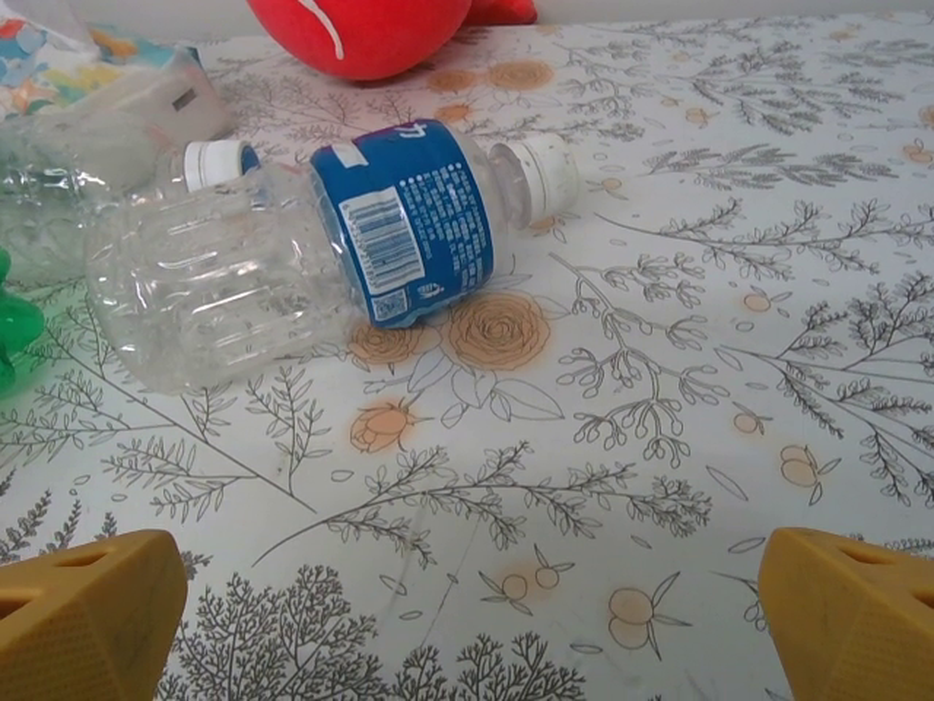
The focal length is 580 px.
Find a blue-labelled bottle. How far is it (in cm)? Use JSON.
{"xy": [222, 281], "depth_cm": 18.0}
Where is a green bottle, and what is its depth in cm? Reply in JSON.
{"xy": [21, 317], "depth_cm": 20.6}
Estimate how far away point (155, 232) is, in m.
0.18
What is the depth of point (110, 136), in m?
0.23
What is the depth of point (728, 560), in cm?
15.4
